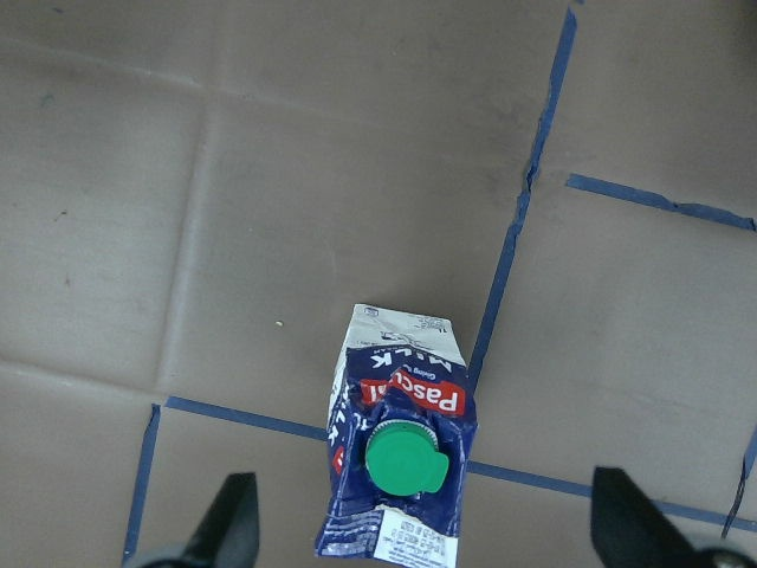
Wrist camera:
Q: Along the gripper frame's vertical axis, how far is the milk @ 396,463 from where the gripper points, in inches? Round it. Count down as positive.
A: 1
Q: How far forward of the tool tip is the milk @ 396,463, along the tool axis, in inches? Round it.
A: 3
